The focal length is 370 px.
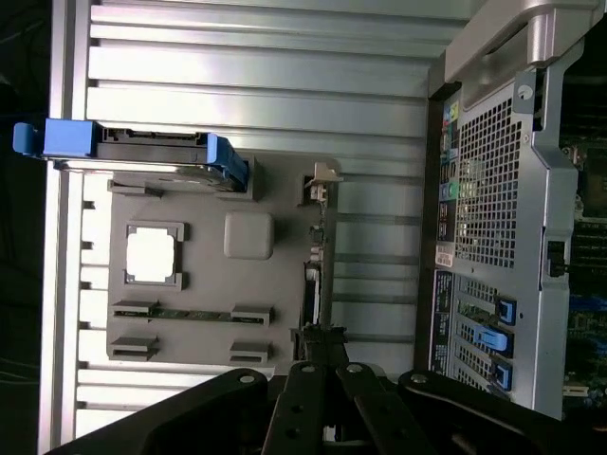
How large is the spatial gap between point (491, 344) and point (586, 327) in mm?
195

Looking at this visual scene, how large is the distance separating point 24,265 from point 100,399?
1.174 meters

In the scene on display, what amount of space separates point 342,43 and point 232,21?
0.111 meters

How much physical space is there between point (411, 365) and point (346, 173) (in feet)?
0.663

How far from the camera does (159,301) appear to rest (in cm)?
36.1

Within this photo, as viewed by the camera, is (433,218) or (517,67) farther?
(433,218)

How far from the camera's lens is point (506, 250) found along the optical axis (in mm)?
240

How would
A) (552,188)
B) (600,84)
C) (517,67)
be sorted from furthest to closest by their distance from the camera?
(600,84), (517,67), (552,188)

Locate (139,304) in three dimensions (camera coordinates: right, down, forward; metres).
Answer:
(-0.151, 0.067, 0.345)

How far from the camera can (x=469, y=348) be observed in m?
0.319

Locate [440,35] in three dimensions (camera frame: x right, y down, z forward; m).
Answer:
(0.136, -0.194, 0.364)

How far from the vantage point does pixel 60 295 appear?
370 millimetres

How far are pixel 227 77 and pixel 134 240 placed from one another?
18.1 cm

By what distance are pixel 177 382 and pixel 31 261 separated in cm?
120.7

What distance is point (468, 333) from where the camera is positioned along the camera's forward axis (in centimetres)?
32.6

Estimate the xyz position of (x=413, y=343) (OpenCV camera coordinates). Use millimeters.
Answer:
(111, 112, 372)

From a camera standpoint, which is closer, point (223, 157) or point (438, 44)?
point (223, 157)

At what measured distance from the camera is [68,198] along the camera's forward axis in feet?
1.202

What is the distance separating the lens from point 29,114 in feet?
3.969

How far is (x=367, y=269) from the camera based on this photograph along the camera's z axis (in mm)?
371

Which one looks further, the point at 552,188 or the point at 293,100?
the point at 293,100

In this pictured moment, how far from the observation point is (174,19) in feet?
1.198

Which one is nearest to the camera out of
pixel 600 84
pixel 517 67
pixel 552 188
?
pixel 552 188
